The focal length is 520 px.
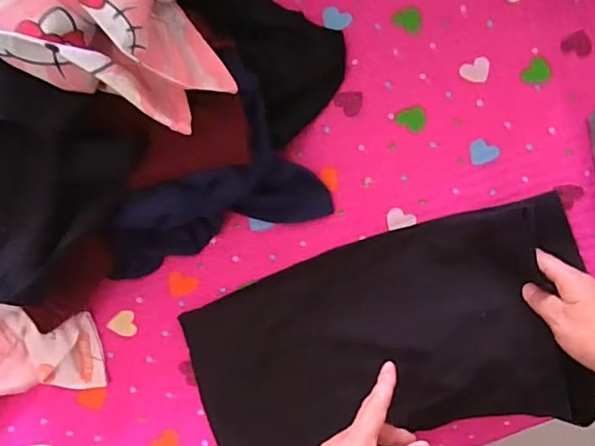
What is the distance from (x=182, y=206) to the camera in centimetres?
55.7

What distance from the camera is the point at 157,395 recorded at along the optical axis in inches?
24.75

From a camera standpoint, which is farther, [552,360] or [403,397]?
[403,397]

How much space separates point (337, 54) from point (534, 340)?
1.245 feet

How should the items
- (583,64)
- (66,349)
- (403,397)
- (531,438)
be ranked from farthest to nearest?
(531,438) > (66,349) > (583,64) > (403,397)

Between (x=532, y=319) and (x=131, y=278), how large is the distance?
0.441 meters

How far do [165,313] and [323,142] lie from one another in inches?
10.63

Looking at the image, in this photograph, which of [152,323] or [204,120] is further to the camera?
[152,323]

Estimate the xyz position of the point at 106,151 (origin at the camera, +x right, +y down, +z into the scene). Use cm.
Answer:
(-18.3, -6.9, 55.1)

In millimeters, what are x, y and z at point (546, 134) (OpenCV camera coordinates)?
(284, -101, 567)

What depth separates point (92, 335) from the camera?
637 millimetres

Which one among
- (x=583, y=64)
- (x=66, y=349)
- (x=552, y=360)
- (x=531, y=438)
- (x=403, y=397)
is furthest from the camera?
(x=531, y=438)

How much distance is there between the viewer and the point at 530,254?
17.23 inches

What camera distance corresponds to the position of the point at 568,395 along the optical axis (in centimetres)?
41.0

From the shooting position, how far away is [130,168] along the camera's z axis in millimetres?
563

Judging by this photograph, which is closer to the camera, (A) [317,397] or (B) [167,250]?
(A) [317,397]

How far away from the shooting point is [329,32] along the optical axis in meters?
0.610

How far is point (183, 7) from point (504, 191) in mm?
396

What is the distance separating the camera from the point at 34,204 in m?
0.536

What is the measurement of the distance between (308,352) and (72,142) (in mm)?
311

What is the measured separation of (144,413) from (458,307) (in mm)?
385

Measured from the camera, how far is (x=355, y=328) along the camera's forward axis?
1.804ft

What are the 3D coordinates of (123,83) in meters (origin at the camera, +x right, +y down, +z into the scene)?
(-0.145, -0.118, 0.482)
